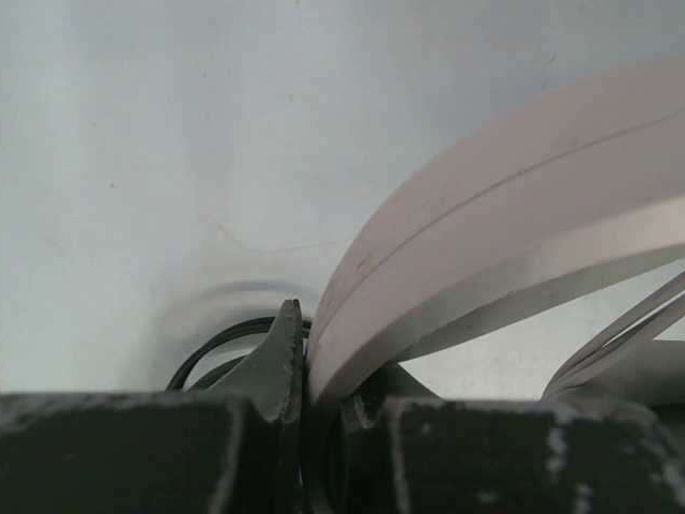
Q1. How far back from the lens is the spot at pixel (x=414, y=33)?
A: 31.6 centimeters
B: 18.8 centimeters
A1. A: 31.6 centimeters

Q2. Estimate the camera's range to the spot at pixel (x=12, y=256).
A: 19.3 centimeters
B: 27.2 centimeters
C: 38.5 centimeters
A2. C: 38.5 centimeters

Q3. How far from the camera would you say the spot at pixel (x=153, y=124) is?
A: 35.1 centimeters
B: 66.4 centimeters
A3. A: 35.1 centimeters

Q4. Camera distance of the spot at pixel (x=228, y=282)?
A: 36.0 centimeters
B: 69.2 centimeters
A4. A: 36.0 centimeters

Q5. How far does the camera sit from the spot at pixel (x=378, y=108)?
A: 10.9 centimeters
B: 32.7 centimeters
C: 18.9 centimeters
A5. B: 32.7 centimeters

Q6. How far does the spot at pixel (x=246, y=184) lie from the point of view of this shot?
A: 34.7 centimeters
B: 24.8 centimeters
A6. A: 34.7 centimeters

Q7. How far is the spot at pixel (x=439, y=392) located from the spot at pixel (x=378, y=108)?
A: 3.6 centimeters
B: 11.8 centimeters
C: 21.4 centimeters
D: 6.6 centimeters
A7. C: 21.4 centimeters

Q8. Give an estimate of the distance between the spot at pixel (x=246, y=184) and the spot at pixel (x=414, y=33).
A: 26.5 centimeters
B: 9.7 centimeters
C: 16.0 centimeters
D: 5.9 centimeters
A8. C: 16.0 centimeters

